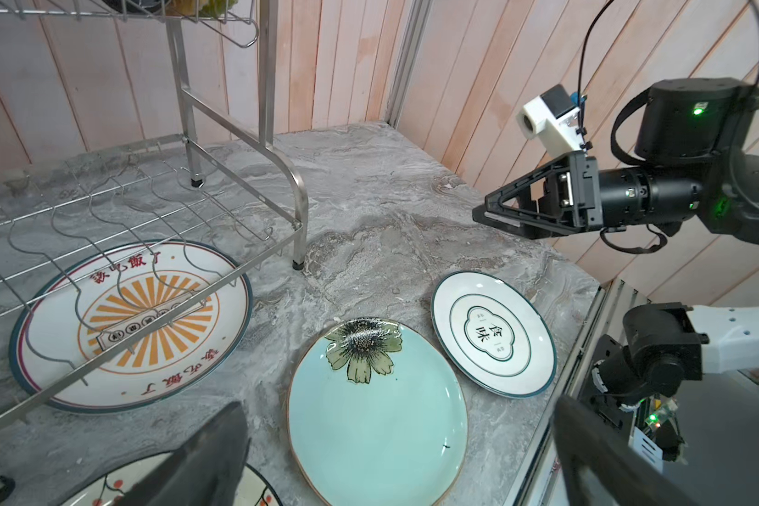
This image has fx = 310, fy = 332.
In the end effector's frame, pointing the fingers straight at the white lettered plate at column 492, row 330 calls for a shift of 0.141 m right and 0.246 m down.
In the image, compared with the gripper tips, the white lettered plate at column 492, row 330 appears higher.
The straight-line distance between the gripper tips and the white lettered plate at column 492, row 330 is 0.411 m.
